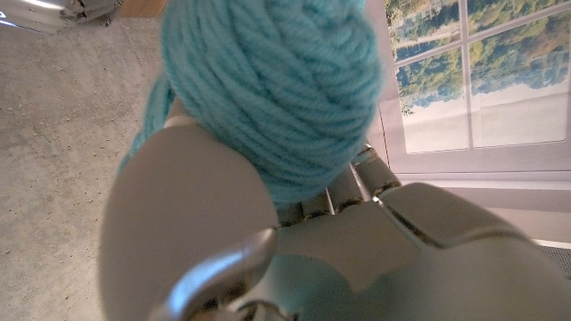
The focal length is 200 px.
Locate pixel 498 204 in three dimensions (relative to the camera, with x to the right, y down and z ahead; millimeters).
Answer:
(474, 78, 433)

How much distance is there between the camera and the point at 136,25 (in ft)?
2.52

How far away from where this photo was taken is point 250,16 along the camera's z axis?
0.210 ft

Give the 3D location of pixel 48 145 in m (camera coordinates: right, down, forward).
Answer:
(-0.686, -0.054, 0.586)

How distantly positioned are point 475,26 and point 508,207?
34.8 cm

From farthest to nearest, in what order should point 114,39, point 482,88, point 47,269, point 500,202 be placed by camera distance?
point 114,39
point 47,269
point 500,202
point 482,88

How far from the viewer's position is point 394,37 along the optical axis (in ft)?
1.39

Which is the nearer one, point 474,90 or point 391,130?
point 474,90

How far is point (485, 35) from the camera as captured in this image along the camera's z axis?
349 mm

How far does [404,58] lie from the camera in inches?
16.86

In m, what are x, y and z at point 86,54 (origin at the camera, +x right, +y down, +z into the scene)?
(-0.646, -0.337, 0.657)

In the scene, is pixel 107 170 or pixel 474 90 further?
pixel 107 170

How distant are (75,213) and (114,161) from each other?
178mm

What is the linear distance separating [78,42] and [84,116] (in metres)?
0.22

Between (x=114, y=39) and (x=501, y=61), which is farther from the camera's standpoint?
(x=114, y=39)

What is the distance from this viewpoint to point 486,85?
373mm

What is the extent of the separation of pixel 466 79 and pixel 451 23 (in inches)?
3.95

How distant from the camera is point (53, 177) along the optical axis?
23.18 inches

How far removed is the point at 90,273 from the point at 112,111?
49.6 centimetres

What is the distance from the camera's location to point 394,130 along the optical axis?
0.50m

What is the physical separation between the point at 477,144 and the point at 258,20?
0.54m

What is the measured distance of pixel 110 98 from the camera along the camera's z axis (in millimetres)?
697

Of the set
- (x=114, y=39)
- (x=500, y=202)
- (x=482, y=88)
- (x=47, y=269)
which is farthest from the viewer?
(x=114, y=39)
